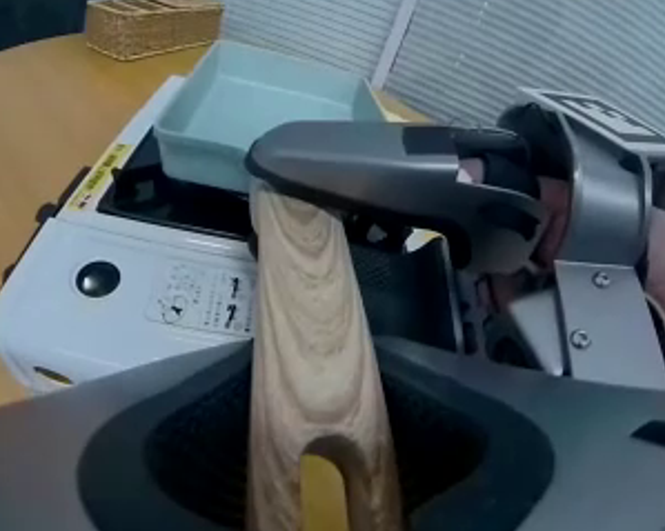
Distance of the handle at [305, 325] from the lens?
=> 3.8 in
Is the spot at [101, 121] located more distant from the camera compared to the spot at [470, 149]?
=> yep
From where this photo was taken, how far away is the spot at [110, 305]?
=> 5.6 in
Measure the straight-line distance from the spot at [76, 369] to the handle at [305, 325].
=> 4.5 in
